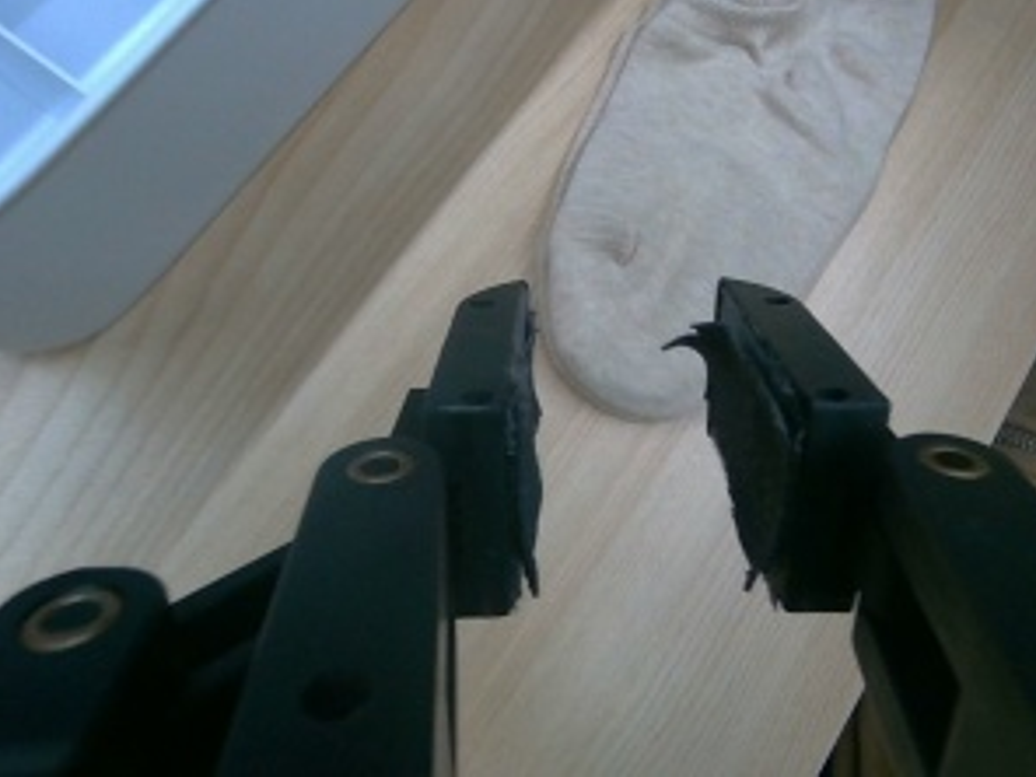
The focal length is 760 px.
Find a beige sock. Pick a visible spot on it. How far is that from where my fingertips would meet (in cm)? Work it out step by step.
Where the fingertips would meet: pixel (604, 324), depth ≈ 10.8 cm
Beige sock: pixel (726, 155), depth ≈ 23.2 cm
Forward = object depth - fingertip depth = 23.2 - 10.8 = 12.4 cm
Right of the fingertips ≈ 4.3 cm
Down from the fingertips ≈ -5.7 cm
Total distance = √(forward² + right² + down²) = √(12.4² + 4.3² + (-5.7)²) = 14.3 cm
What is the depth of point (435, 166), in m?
0.214
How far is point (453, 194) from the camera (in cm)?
21.3
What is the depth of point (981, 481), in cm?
7.1
